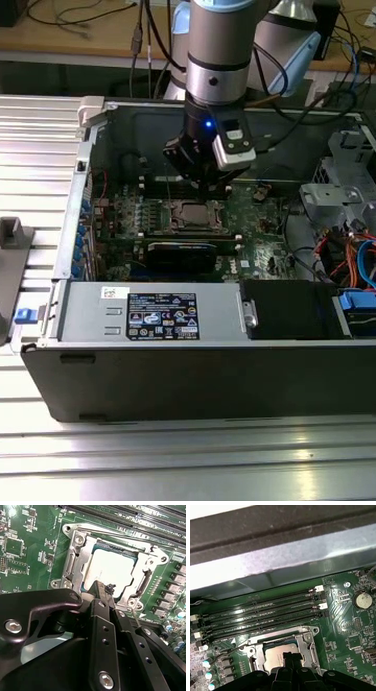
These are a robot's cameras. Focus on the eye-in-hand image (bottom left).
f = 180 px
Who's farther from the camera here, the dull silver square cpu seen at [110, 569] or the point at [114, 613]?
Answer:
The dull silver square cpu seen at [110, 569].
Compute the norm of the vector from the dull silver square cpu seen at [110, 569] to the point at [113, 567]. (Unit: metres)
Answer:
0.003 metres.
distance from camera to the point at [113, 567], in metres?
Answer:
0.171 metres.
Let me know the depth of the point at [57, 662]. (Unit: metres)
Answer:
0.069 metres.
